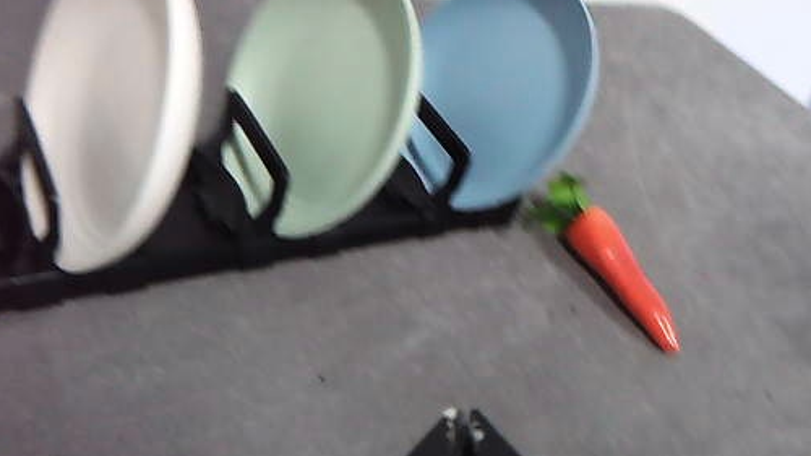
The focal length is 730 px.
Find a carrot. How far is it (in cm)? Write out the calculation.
Pixel: (586, 228)
Edge pixels: (548, 191), (672, 319)
Size in pixels = sqrt((672 - 548)^2 + (319 - 191)^2) = 178 px
True size ≈ 15.2 cm
Distance from the camera = focal length * true size / size in pixels = 730 * 15.2 / 178 = 62.3 cm
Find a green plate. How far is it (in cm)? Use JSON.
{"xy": [326, 67], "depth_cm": 52.7}
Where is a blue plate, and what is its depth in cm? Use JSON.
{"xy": [510, 49], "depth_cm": 60.2}
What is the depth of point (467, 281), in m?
0.568
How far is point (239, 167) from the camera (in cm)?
54.9
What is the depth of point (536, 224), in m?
0.647
